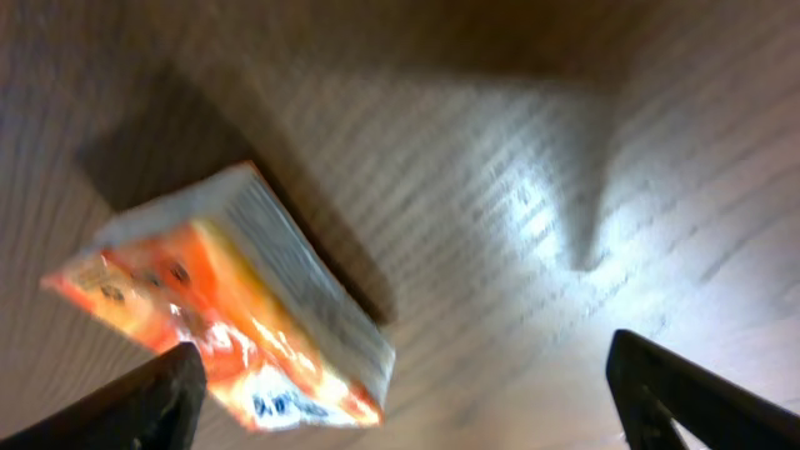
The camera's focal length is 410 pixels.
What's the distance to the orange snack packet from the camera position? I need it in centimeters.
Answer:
7.8
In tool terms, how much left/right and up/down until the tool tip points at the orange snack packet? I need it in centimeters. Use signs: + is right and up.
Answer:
[-3.7, +3.0]
